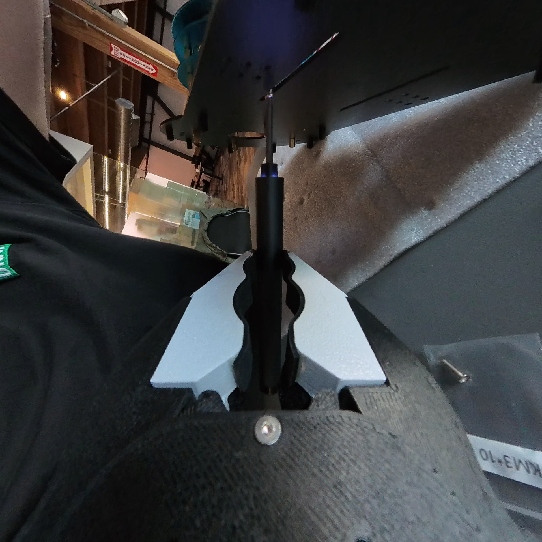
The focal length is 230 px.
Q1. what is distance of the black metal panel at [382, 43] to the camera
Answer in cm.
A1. 7.8 centimetres

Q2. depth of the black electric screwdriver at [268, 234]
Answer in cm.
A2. 13.1 centimetres

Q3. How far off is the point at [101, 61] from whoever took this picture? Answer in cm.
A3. 379.4 centimetres

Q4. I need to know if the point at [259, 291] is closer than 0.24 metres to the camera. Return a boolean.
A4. true

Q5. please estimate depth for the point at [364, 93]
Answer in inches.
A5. 4.7 inches

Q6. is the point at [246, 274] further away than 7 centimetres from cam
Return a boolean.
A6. true

